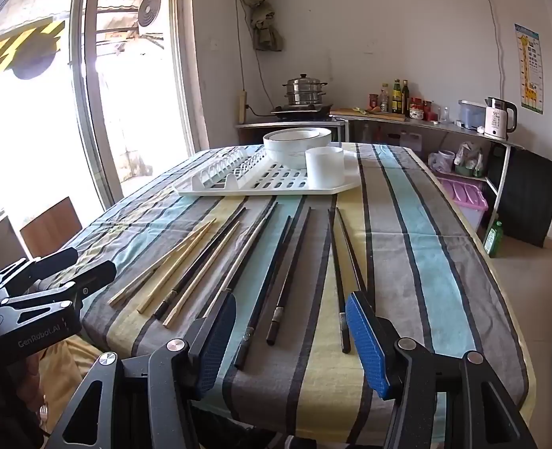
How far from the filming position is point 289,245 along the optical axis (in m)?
0.299

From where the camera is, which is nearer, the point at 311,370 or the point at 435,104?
the point at 311,370

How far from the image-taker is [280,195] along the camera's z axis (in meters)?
0.428

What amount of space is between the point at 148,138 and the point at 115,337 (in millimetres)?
2822

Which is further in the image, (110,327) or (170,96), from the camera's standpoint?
(170,96)

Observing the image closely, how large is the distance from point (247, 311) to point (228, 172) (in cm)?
41.6

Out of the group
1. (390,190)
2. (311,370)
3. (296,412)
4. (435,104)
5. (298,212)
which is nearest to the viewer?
(296,412)

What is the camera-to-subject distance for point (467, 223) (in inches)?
11.54

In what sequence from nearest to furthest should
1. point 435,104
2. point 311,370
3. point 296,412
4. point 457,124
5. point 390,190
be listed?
point 296,412 < point 311,370 < point 390,190 < point 457,124 < point 435,104

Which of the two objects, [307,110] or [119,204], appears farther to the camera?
[307,110]

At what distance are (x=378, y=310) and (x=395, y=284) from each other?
0.134ft

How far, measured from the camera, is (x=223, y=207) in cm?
41.5

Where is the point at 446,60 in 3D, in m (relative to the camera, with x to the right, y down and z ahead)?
(1.133, -1.141, 1.069)

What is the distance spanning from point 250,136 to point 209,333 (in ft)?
5.817

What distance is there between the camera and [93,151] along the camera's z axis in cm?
87.6

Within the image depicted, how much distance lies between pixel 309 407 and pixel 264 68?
211.3 centimetres

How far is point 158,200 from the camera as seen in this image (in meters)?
0.493

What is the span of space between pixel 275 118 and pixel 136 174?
2902 mm

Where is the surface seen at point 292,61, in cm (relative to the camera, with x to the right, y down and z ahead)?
(10.7, -127.2, 160.0)

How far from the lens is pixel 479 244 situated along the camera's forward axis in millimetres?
246

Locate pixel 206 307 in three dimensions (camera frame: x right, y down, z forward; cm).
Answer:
(-6.9, 8.0, 22.4)

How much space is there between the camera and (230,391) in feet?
0.489

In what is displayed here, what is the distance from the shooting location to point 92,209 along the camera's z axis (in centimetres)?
97.1
